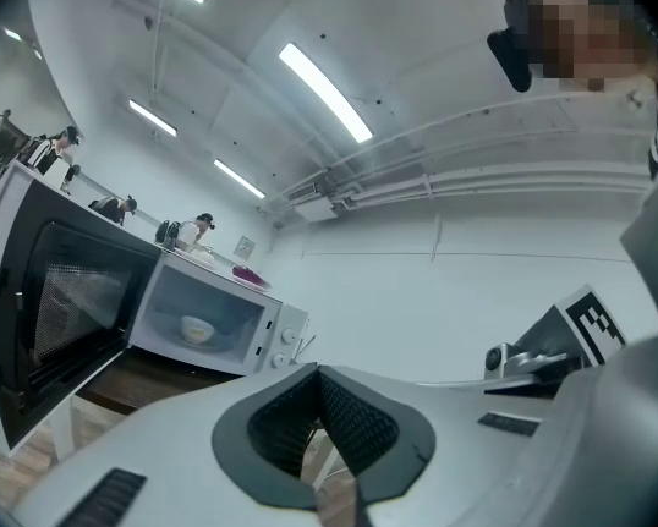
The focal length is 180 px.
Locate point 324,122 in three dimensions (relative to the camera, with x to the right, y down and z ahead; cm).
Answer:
(-5.0, -202.2, 230.9)

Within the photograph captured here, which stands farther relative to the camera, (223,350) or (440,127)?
(440,127)

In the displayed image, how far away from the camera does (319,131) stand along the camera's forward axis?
2445 millimetres

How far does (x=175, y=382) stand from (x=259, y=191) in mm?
3790

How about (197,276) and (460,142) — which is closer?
(197,276)

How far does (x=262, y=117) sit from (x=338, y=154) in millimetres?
1390

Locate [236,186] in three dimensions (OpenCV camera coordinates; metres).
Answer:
(-2.188, -1.863, 3.976)

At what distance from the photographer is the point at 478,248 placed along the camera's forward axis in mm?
1719

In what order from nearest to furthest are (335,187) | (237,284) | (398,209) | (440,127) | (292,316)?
(237,284) < (292,316) < (440,127) < (398,209) < (335,187)

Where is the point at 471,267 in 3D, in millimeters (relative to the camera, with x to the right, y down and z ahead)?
(1509, 26, 1694)

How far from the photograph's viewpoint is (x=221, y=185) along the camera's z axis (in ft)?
12.948

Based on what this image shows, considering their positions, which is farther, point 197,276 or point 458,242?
point 458,242

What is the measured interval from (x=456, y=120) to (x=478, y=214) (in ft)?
3.911

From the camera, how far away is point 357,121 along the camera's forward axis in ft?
5.195

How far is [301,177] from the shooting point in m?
3.503

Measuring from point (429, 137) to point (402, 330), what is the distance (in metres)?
2.480

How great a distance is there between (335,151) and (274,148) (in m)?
1.185

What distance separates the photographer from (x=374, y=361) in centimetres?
187.4

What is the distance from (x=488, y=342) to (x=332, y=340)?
5.871ft

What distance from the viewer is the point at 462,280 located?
169.5 centimetres

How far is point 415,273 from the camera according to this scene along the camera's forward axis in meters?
2.093

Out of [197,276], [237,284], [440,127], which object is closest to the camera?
[197,276]

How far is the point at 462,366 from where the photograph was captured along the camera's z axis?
1325 millimetres
